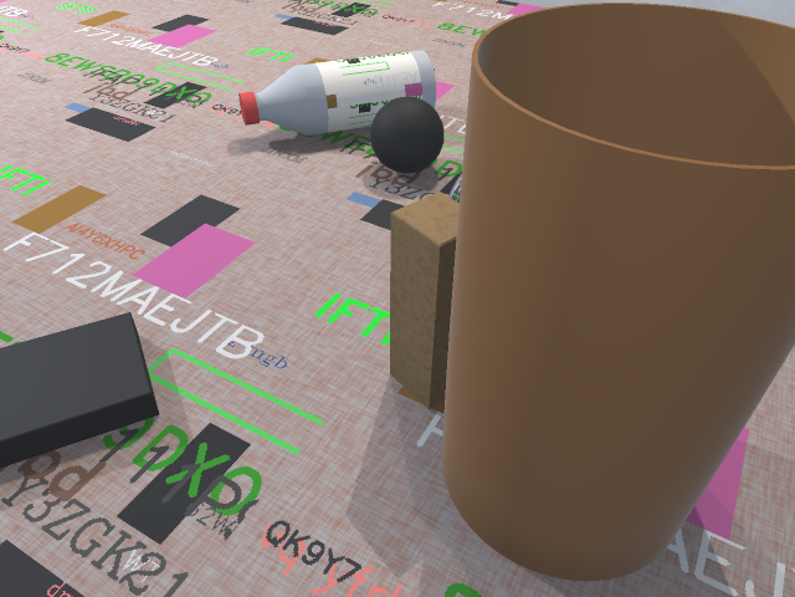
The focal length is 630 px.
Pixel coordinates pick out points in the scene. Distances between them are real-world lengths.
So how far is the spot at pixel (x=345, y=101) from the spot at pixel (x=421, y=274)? 34.2cm.
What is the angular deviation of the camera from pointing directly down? 49°.
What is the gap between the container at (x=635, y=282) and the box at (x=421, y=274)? 0.6cm.
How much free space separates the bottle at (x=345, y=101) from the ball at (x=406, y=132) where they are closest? 3.7cm.
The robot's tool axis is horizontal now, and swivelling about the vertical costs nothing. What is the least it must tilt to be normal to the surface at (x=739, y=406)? 1°.
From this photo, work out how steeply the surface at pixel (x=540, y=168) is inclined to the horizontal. 90°.
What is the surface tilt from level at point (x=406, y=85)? 64°.
